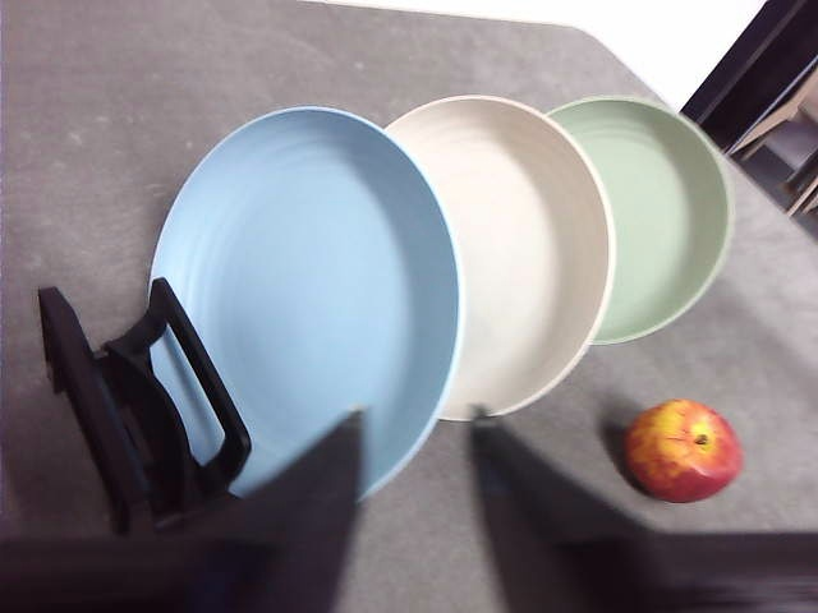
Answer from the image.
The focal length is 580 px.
Taking leftward in the camera view as positive, is the sideways position of the apple seen at (683,447) minus that of the gripper negative or positive? -> Negative
If I push the apple seen at (683,447) from its right side, will it move toward the centre or away from the centre of the photo? -> Toward the centre
Would cropping away the left half of this picture keep the green plate seen at (657,165) in view? -> Yes
